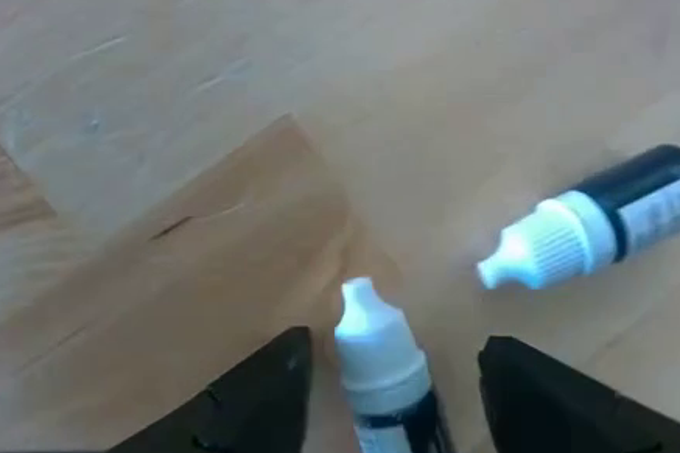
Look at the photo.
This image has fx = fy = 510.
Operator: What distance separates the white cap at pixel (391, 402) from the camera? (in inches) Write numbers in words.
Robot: four inches
